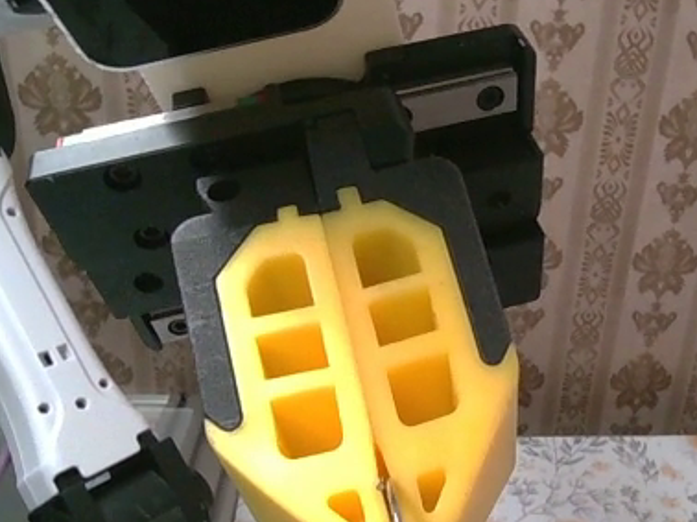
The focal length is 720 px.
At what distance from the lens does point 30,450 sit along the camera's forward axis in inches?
15.17

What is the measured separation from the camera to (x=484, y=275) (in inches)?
4.68

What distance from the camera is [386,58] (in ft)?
0.501

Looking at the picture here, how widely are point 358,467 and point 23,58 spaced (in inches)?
25.00

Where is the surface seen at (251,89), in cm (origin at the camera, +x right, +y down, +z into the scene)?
(-1.9, -3.5, 15.4)

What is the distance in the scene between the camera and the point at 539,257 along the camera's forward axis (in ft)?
0.571

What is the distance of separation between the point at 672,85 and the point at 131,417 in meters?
0.531

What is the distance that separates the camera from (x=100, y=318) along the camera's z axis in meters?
0.717

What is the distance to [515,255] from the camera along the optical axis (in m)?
0.172

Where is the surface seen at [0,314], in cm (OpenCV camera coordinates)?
(-18.3, 2.9, 39.8)

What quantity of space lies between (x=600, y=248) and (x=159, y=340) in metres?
0.593

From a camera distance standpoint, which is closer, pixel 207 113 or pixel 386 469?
pixel 386 469

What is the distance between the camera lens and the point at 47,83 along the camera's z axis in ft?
2.136

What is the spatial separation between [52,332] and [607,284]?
0.516m

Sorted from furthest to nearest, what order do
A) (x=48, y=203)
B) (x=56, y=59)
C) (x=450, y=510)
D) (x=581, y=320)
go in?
(x=581, y=320) > (x=56, y=59) > (x=48, y=203) > (x=450, y=510)

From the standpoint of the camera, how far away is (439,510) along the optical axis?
0.344 feet

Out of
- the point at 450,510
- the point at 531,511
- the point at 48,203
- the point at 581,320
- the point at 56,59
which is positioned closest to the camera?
the point at 450,510

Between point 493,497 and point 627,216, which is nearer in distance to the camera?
point 493,497

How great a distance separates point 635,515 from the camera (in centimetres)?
57.0

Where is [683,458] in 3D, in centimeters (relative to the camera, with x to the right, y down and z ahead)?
(31.7, 18.7, 64.3)

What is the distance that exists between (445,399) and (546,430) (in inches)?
27.45

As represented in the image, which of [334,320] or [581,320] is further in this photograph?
[581,320]

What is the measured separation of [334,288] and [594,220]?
0.612 meters
